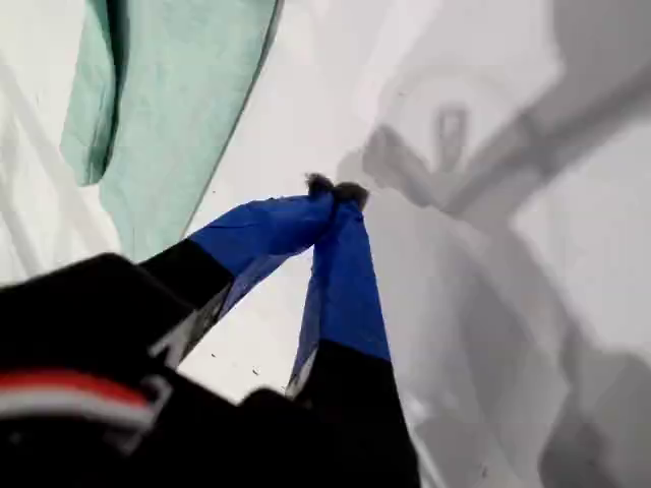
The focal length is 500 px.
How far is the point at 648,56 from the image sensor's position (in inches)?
4.77
